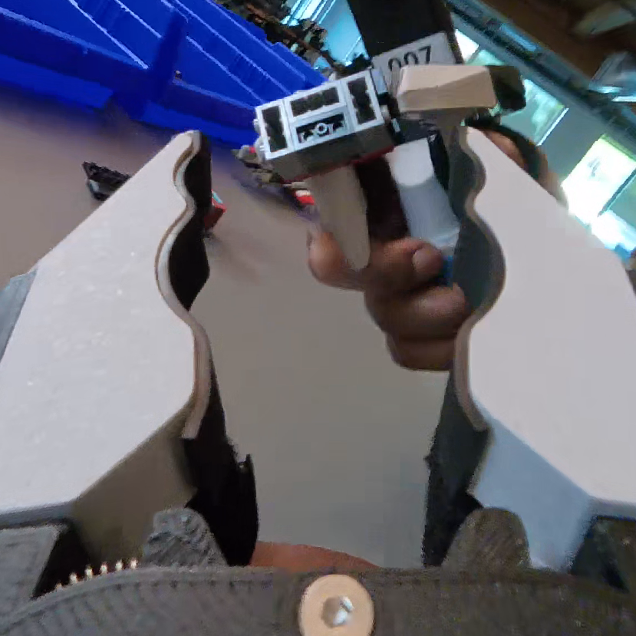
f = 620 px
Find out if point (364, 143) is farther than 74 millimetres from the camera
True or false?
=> True.
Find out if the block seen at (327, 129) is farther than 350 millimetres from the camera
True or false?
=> False.
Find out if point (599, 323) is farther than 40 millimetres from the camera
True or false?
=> True.
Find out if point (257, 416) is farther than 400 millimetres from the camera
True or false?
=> False.
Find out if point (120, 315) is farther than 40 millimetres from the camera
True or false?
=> True.
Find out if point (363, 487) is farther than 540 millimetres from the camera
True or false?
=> False.
